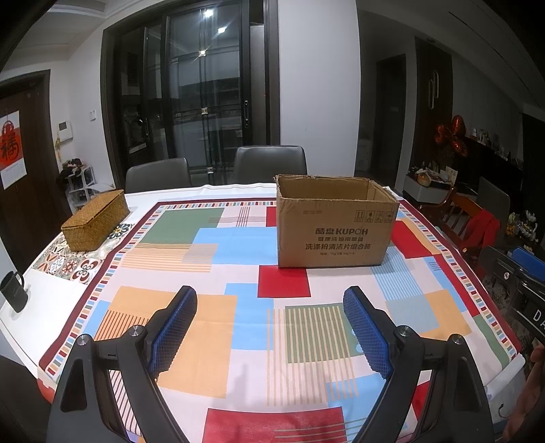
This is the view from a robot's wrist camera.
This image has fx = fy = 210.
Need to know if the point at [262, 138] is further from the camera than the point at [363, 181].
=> yes
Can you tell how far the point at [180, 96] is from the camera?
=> 1.31 m
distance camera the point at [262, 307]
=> 0.34 m
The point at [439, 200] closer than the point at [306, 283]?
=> no
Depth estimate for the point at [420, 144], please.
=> 1.97 m
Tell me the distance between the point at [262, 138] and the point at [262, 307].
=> 1.45 m
